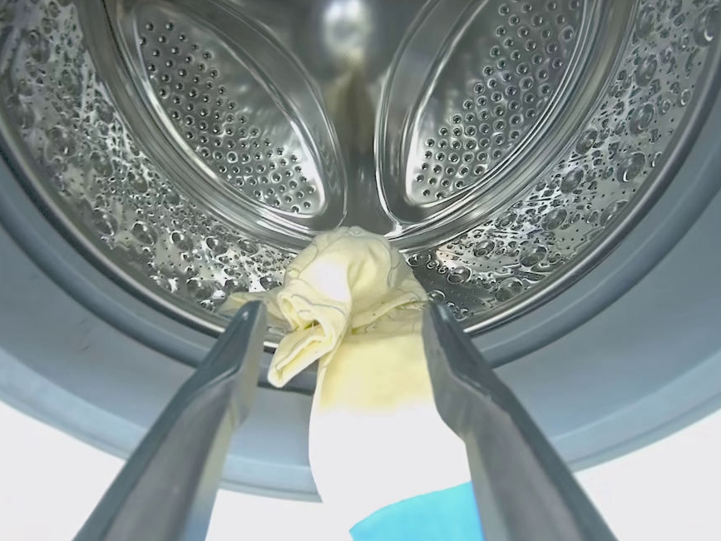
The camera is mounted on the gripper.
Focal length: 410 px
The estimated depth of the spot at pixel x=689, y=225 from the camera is 0.164 m.
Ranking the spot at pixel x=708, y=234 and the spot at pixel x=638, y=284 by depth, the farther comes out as the spot at pixel x=638, y=284.
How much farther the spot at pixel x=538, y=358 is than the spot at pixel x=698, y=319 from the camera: 0.058 m.
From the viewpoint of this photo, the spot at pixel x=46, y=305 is 0.172 m away.
